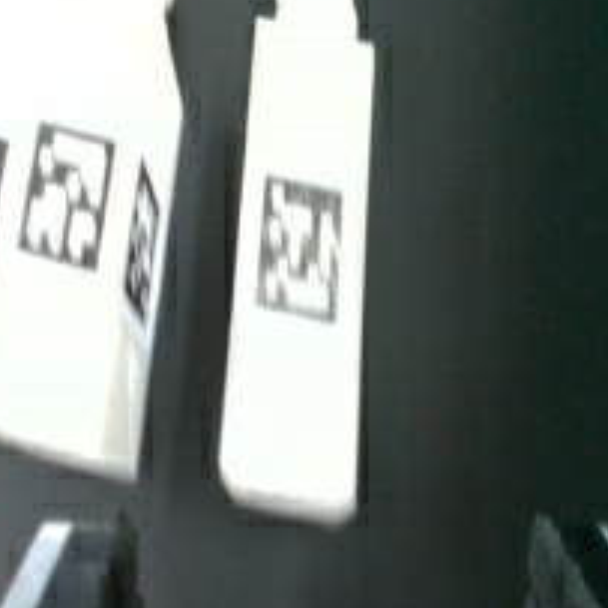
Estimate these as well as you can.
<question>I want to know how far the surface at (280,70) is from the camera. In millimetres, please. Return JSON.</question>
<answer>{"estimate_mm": 122}</answer>
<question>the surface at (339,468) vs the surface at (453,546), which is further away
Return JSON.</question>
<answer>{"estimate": "surface at (453,546)"}</answer>
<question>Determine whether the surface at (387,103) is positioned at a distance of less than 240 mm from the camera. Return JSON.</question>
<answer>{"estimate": true}</answer>
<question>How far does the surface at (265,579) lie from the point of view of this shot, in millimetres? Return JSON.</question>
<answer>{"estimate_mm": 127}</answer>
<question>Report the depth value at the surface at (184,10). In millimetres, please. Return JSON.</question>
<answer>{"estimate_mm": 154}</answer>
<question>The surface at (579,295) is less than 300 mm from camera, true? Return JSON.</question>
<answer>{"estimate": true}</answer>
